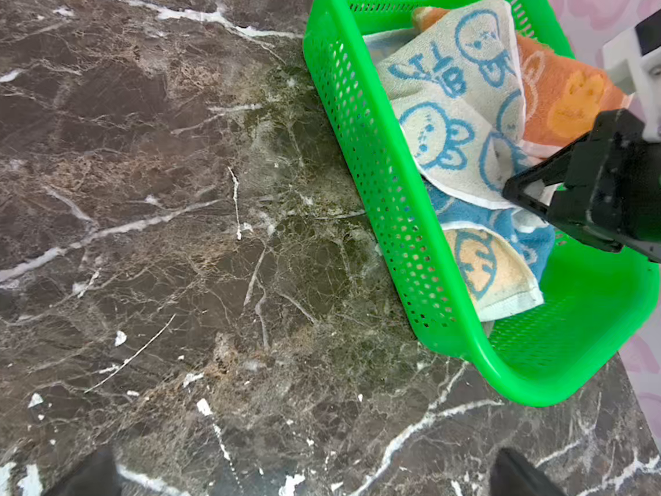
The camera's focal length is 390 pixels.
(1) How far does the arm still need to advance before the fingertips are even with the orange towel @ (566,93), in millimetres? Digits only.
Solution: 316
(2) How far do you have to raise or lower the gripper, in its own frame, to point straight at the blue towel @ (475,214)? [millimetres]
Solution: down by 41
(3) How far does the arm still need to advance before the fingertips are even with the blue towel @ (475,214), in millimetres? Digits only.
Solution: 255
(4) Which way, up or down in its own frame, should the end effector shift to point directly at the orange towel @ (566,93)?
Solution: up
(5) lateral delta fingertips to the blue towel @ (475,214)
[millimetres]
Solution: right by 157
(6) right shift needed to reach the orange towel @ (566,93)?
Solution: Yes
